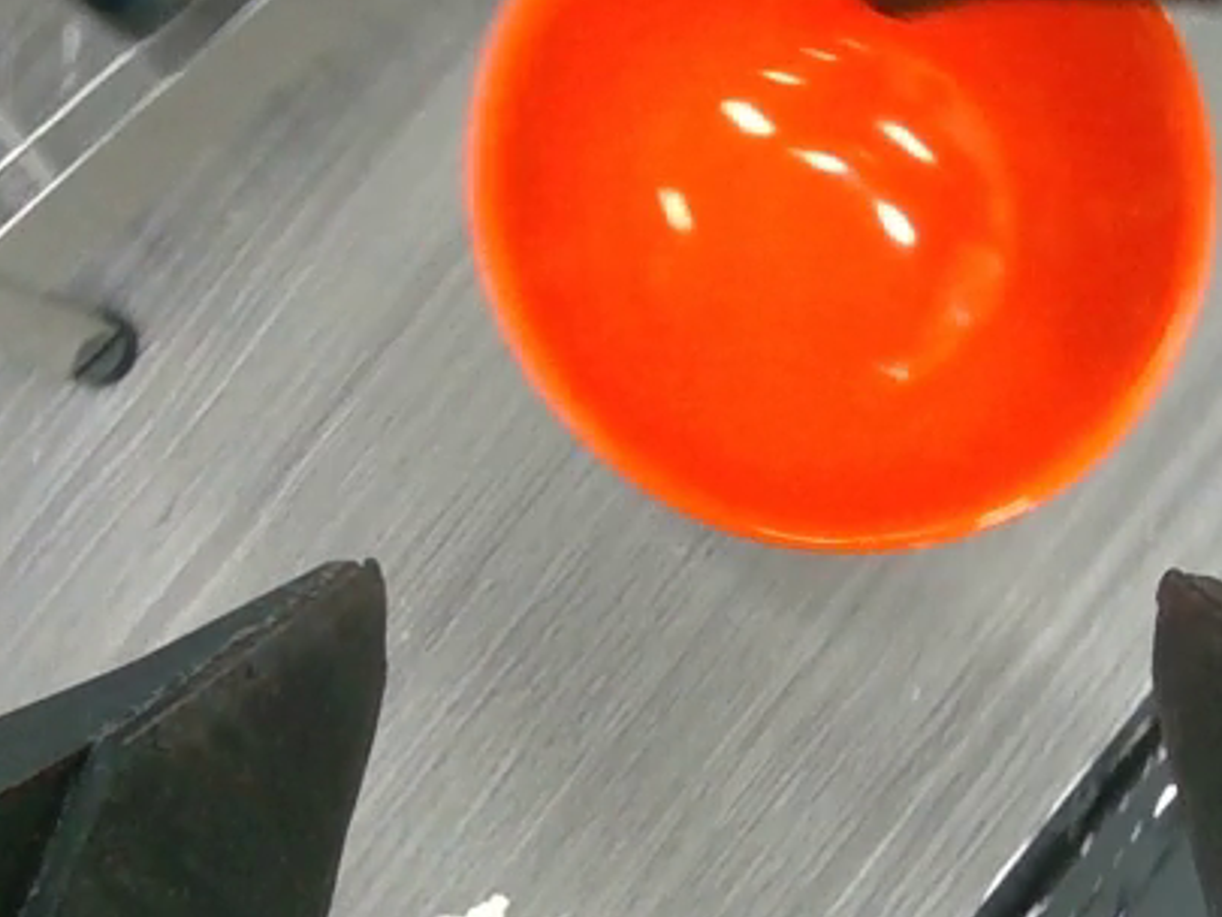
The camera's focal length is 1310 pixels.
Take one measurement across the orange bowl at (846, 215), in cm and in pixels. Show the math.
Physical span ≈ 10.9 cm
Edges: (501, 9), (1148, 397)
Apparent span = √((1148 − 501)² + (397 − 9)²) = 754 px
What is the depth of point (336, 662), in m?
0.14
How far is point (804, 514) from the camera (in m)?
0.19
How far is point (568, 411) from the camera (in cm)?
18.6
